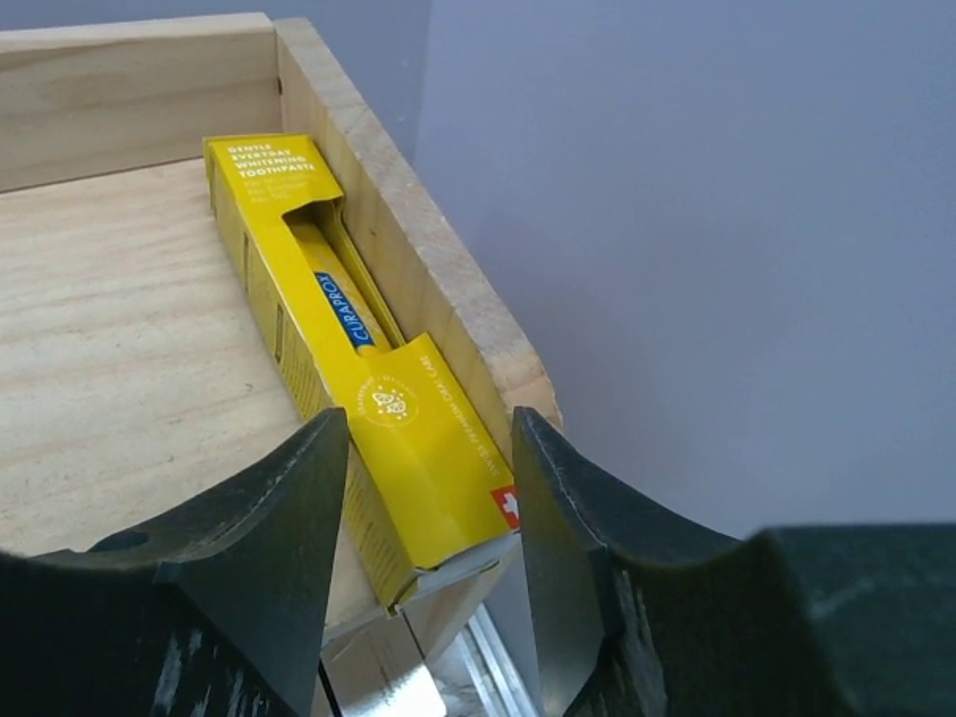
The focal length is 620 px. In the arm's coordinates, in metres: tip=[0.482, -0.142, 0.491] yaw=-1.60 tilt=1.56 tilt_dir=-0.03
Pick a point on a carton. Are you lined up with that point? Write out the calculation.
Carton: pixel (428, 509)
Where the gripper would land if lowered straight down: (422, 443)
Error right in the picture ≈ 0.002 m
Error up in the picture ≈ -0.017 m
Picture right, in the arm's axes = (cos(yaw), sin(yaw)) = (cos(-1.60), sin(-1.60)) = (-0.029, -1.000)
Picture up, in the arm's axes = (-sin(yaw), cos(yaw)) = (1.000, -0.029)
Move = error right * picture right + error up * picture up = 0.002 * (-0.029, -1.000) + (-0.017) * (1.000, -0.029) = (-0.017, -0.002) m
New position = tip + move = (0.482, -0.142) + (-0.017, -0.002) = (0.465, -0.144) m
Distance to move = sqrt((-0.017)^2 + (-0.002)^2) = 0.017 m
Lined up (within 0.02 m)? 0.017 < 0.02, so yes
